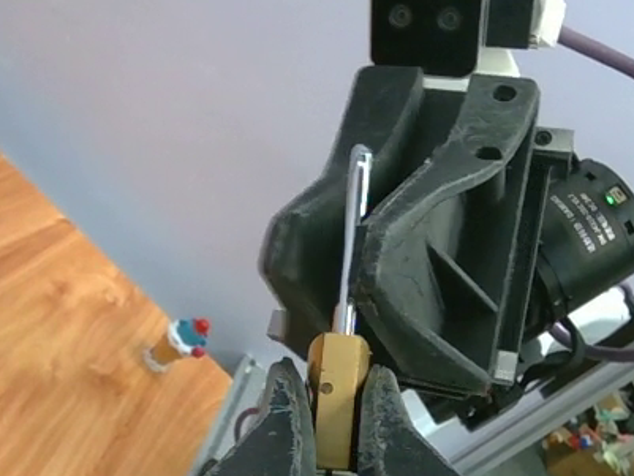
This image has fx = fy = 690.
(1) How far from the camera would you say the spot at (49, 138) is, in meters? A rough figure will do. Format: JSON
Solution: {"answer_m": 0.81}
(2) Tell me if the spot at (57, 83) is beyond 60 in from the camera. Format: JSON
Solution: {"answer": false}
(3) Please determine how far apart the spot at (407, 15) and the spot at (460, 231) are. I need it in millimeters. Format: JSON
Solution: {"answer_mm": 96}
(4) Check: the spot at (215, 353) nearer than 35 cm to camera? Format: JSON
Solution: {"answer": false}
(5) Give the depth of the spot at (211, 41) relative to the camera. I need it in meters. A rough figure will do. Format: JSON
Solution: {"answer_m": 0.75}
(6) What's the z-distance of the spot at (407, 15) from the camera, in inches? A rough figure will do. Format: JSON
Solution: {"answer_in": 10}
